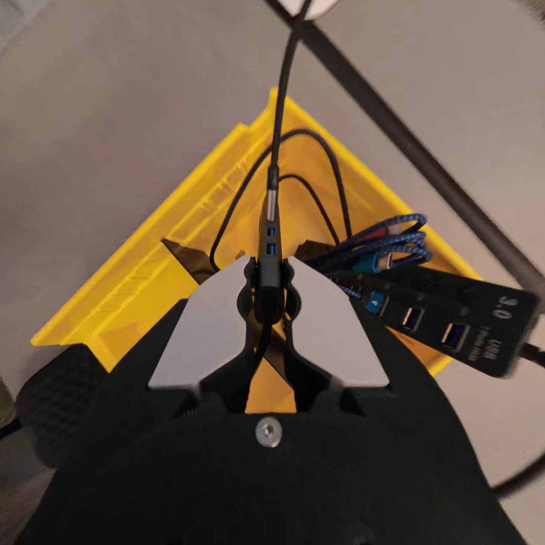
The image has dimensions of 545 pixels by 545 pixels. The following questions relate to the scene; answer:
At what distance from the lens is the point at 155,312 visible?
0.280 metres

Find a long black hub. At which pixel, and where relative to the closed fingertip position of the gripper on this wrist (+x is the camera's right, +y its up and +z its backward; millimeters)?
(442, 318), offset (99, -33, 13)

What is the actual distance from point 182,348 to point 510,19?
422mm

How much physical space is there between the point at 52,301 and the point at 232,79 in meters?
0.366

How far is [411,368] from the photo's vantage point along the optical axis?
68 millimetres

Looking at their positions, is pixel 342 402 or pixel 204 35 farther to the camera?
pixel 204 35

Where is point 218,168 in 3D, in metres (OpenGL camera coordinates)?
(-0.043, 0.081, -0.179)

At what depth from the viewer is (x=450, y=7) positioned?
24.1 centimetres

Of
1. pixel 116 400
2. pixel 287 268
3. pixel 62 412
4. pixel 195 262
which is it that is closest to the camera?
pixel 116 400

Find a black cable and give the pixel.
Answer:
[278,118]

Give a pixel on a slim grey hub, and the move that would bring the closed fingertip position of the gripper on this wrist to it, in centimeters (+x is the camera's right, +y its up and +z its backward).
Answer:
[267,268], offset (-0.1, -0.5, 2.6)

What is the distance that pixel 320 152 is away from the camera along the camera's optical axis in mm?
178

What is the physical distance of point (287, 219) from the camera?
10.09 inches

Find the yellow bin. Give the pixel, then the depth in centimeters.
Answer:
[153,265], 21.6 centimeters

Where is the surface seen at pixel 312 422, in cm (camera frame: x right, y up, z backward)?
(0.9, -3.4, -5.2)

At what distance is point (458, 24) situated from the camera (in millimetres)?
239

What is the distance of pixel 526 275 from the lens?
22.6cm

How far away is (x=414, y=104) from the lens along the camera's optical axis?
0.244 meters

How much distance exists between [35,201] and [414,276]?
45.5 cm

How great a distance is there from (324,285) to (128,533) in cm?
8.9

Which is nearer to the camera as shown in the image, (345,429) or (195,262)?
(345,429)
